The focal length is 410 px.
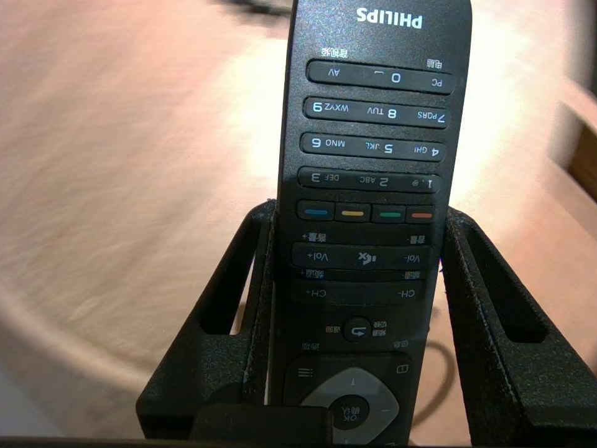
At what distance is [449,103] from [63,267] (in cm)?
24.6

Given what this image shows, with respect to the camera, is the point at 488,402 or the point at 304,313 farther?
the point at 304,313

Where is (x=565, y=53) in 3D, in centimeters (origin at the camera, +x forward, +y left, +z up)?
(22.8, -15.8, 10.1)

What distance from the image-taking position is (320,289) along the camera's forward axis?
9.2 centimetres

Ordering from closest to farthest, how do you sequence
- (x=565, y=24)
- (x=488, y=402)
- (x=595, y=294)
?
1. (x=488, y=402)
2. (x=565, y=24)
3. (x=595, y=294)

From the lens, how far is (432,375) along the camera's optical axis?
0.341m

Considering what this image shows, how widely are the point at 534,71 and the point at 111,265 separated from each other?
0.278m

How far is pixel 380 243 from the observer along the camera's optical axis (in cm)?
9.2

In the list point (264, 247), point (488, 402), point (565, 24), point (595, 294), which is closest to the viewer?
point (488, 402)

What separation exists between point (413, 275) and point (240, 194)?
166 mm

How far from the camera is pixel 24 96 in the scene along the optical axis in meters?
0.250

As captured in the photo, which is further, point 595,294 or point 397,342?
point 595,294

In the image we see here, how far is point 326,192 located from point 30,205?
0.232m

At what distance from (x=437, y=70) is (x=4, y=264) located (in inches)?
10.70

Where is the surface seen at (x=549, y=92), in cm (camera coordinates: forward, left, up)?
(22.9, -14.9, 7.8)

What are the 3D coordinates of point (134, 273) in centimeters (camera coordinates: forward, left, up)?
(25.0, 9.8, -3.0)

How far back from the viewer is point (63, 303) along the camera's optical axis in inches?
9.92

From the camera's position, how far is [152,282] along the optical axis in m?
0.250

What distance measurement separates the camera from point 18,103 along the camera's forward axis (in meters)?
0.250

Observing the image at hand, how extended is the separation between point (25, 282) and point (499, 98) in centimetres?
30.5

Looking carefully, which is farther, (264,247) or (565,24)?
(565,24)

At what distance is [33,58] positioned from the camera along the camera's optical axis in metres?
0.249

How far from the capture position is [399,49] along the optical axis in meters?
0.086
